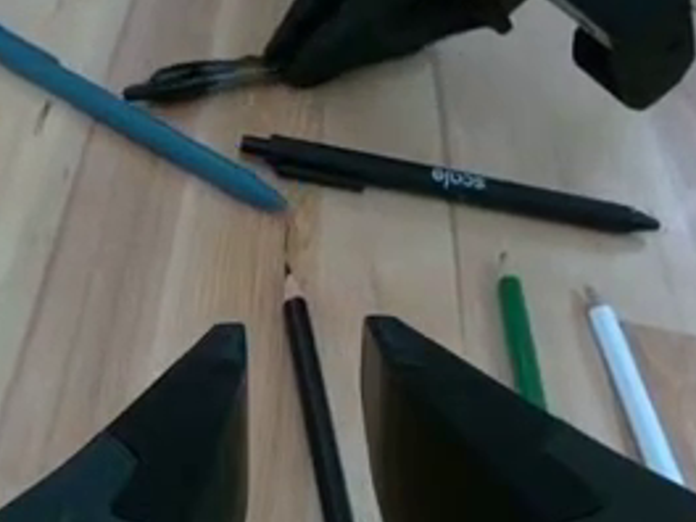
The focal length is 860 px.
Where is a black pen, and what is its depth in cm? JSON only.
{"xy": [309, 162], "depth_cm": 28.2}
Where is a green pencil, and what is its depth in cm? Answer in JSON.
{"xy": [515, 317], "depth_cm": 25.2}
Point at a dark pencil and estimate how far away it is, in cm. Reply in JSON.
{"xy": [299, 322], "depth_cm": 23.6}
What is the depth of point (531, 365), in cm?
24.1
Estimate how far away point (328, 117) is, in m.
0.309
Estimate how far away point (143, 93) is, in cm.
29.5
